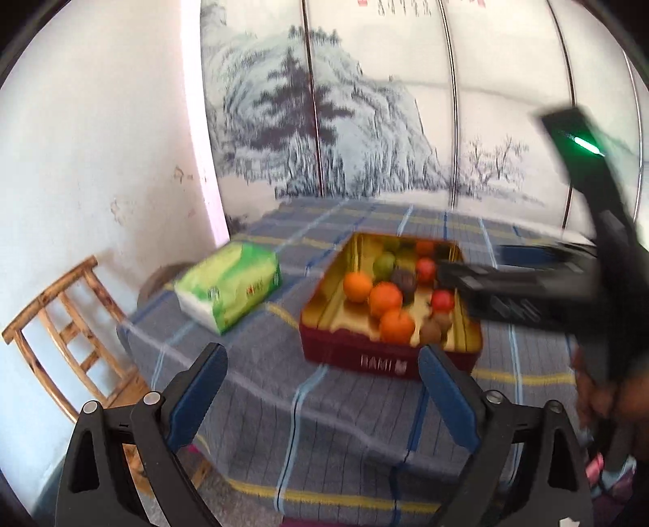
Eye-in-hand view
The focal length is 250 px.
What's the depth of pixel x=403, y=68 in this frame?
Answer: 58.7 centimeters
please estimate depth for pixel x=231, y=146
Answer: 89.5 centimeters
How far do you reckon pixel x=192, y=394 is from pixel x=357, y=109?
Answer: 89.8 centimeters
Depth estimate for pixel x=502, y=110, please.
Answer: 53.7 centimeters
